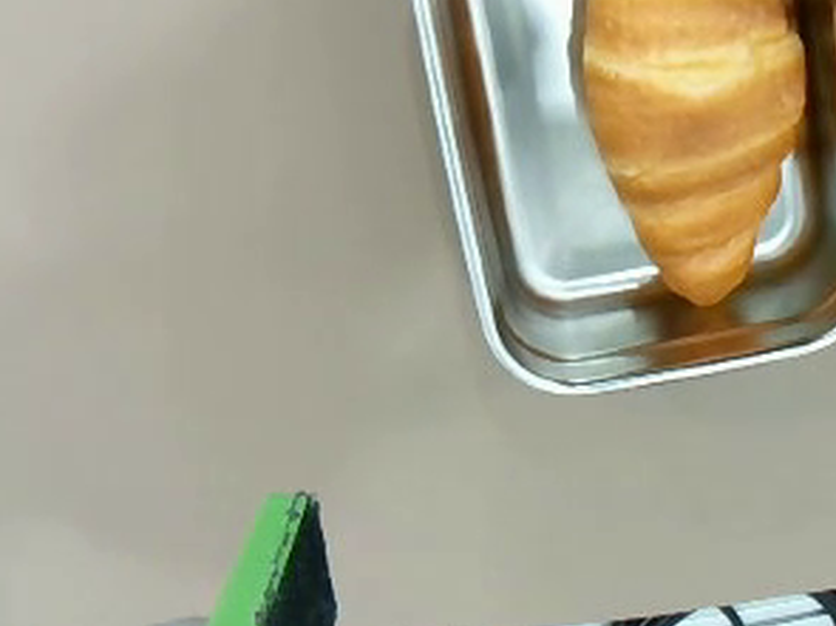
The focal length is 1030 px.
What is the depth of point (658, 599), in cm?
41.8
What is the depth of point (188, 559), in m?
0.40
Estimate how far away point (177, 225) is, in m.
0.35
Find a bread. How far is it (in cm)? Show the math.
Pixel: (690, 52)
Edge pixels: (585, 80), (803, 80)
Apparent size = 803 - 585 = 218 px
Physical size: about 6.6 cm
Depth = focal length * physical size / apparent size = 1030 * 6.6 / 218 = 31.2 cm
